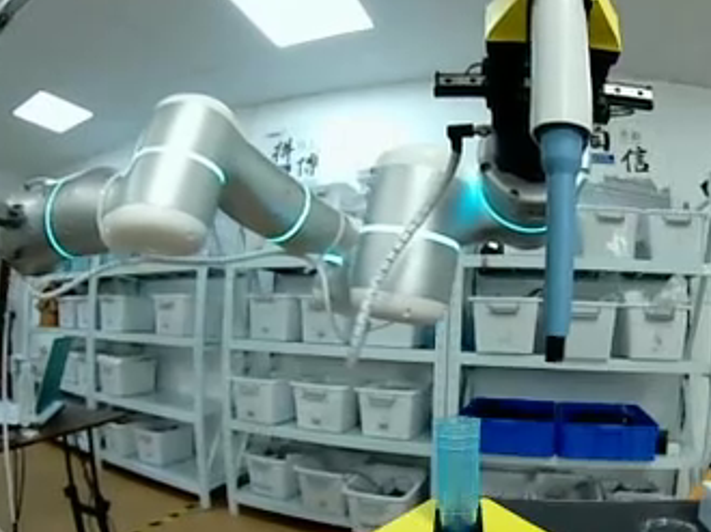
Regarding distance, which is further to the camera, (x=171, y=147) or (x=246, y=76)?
(x=246, y=76)

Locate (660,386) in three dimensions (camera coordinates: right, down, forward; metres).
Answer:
(1.560, 0.593, 1.903)

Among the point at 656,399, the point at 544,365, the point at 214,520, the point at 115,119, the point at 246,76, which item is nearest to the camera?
the point at 544,365

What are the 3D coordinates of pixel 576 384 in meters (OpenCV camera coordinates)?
(1.135, 0.602, 2.097)

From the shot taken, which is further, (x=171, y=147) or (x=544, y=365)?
(x=544, y=365)

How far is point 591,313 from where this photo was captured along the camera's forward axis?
5.187 feet

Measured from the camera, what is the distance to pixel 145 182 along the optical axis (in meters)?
0.457

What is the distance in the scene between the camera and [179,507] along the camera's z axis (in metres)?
2.222

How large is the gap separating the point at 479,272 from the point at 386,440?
957 millimetres

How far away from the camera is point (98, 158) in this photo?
3.997 metres

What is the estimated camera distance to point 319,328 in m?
2.208

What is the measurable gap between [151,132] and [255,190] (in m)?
0.166

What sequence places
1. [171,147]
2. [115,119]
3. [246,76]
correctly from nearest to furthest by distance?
1. [171,147]
2. [246,76]
3. [115,119]

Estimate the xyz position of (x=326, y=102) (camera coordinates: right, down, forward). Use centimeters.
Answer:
(-23.8, -111.7, 298.3)

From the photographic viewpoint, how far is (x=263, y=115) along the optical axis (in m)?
3.176

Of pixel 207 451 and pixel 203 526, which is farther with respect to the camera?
pixel 207 451

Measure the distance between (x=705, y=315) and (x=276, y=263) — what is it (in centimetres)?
217.8

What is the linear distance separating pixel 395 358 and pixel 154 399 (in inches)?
68.58

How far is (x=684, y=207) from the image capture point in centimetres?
200.0

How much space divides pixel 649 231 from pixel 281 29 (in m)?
2.114

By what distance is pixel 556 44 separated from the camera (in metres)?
0.152

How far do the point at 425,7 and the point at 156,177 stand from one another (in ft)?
6.825

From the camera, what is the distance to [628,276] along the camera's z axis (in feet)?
6.250
